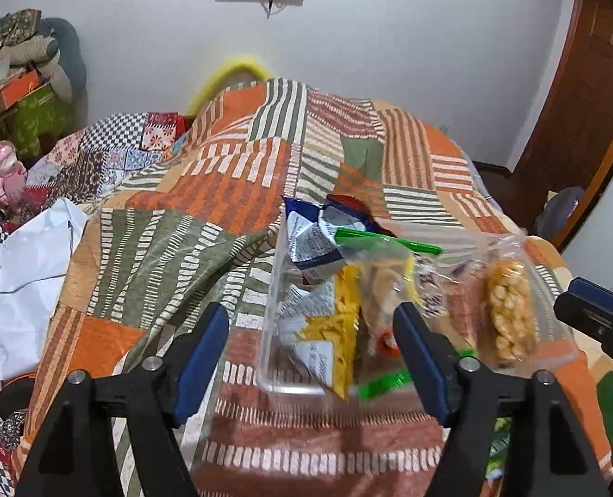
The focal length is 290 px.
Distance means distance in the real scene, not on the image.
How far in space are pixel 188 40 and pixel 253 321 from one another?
1.406 metres

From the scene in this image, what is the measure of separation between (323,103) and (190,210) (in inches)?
17.86

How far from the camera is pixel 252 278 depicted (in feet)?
0.853

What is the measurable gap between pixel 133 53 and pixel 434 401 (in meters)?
1.621

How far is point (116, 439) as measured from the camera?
0.496 feet

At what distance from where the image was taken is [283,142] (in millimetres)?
462

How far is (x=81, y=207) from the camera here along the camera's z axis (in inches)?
19.21

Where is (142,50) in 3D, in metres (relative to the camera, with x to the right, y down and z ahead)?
(-0.819, -0.958, 0.972)

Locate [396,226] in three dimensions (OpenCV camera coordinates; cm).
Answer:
(8.5, -2.1, 26.0)

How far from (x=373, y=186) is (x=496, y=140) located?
1906 mm

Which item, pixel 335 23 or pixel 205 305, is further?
pixel 335 23

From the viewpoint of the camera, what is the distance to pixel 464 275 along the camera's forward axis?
18.1cm

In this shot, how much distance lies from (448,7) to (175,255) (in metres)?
1.762

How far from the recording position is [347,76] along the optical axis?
1300 millimetres

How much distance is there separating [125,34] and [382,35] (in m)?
1.319

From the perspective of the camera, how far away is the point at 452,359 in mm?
75

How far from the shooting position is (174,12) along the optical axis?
2.872ft

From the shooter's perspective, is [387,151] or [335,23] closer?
[387,151]

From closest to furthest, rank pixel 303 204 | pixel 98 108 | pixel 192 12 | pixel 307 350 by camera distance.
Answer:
1. pixel 307 350
2. pixel 303 204
3. pixel 192 12
4. pixel 98 108

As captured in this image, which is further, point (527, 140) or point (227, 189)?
point (527, 140)

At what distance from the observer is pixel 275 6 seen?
3.162ft

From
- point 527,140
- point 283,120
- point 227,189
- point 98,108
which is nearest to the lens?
point 227,189

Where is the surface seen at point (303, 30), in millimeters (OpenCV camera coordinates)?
(-23, -1052, 1079)
